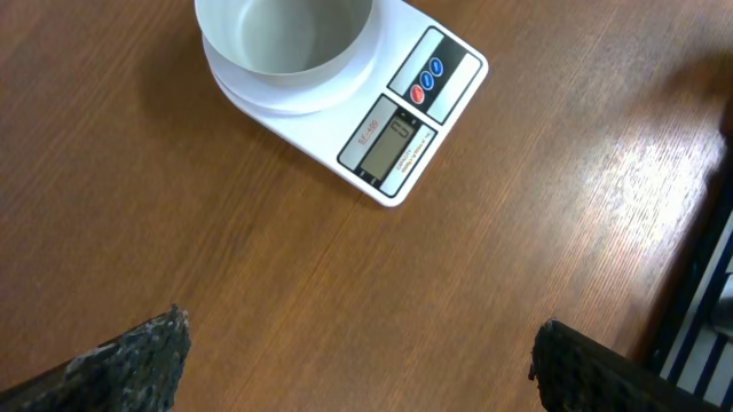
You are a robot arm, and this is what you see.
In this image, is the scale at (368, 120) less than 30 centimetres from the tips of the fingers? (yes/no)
yes
